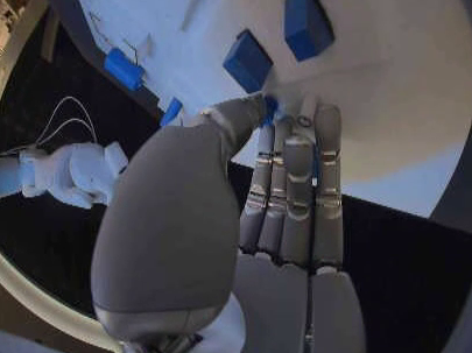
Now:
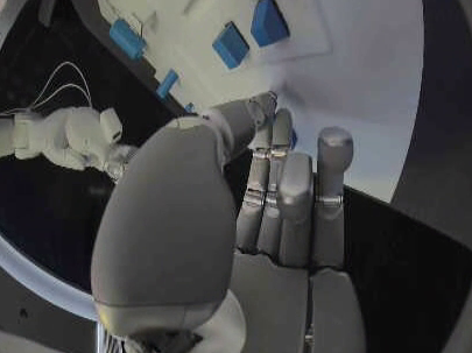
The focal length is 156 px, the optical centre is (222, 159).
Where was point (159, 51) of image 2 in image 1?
[159, 78]
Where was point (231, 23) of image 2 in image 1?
[246, 33]
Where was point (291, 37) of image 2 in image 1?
[336, 42]
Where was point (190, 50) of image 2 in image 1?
[194, 74]
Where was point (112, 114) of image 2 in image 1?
[117, 149]
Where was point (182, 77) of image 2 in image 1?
[187, 105]
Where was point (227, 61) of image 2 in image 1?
[245, 83]
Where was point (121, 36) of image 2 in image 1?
[117, 66]
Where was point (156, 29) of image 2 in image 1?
[153, 54]
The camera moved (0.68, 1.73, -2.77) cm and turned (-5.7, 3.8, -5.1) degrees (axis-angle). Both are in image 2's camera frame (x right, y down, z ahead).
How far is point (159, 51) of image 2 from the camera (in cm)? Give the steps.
In image 1: (159, 78)
Lens distortion: too large to triangulate
Depth ≈ 20.9 cm
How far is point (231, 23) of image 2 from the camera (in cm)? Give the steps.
In image 1: (246, 33)
Lens distortion: too large to triangulate
Depth ≈ 9.1 cm
